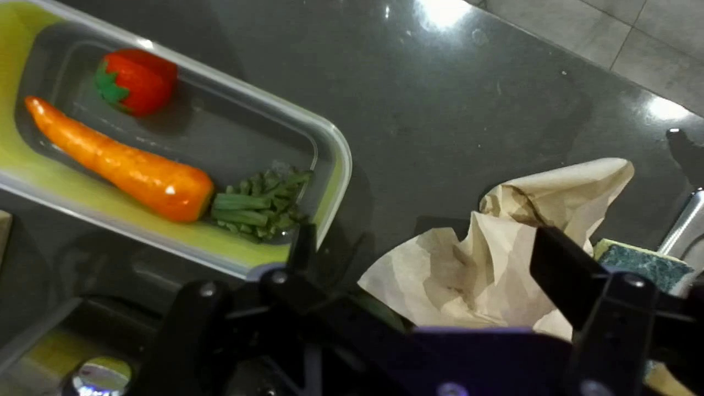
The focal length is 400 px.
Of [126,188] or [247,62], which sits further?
[247,62]

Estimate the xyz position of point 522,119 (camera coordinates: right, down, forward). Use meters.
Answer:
(0.131, -0.061, 0.313)

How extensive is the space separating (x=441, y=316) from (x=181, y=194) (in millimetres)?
213

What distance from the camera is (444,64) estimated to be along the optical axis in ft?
0.991

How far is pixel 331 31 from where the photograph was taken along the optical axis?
0.295 meters

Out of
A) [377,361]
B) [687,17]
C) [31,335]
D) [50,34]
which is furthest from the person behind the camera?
[687,17]

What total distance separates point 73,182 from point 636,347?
1.054ft

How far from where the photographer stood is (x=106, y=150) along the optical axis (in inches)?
10.94

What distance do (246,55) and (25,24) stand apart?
14.4cm

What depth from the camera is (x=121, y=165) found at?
0.275 meters

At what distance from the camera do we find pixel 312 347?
94 millimetres

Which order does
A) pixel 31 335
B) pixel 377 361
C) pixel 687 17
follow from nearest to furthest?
pixel 377 361 → pixel 31 335 → pixel 687 17

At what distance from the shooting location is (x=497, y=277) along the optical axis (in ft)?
0.825

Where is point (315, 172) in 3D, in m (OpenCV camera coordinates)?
(-0.029, -0.020, 0.313)

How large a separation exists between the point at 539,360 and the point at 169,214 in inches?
9.98

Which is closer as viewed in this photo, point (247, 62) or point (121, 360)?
point (121, 360)

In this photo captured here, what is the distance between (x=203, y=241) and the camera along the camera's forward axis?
0.906 feet

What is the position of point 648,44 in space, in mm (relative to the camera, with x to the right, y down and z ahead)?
(855, -446, 1170)

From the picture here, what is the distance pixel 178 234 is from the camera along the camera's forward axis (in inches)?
10.75

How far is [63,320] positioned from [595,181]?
383 mm

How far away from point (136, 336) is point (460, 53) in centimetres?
31.2

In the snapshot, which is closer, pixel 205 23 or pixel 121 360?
pixel 121 360

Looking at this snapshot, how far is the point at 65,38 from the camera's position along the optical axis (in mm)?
289
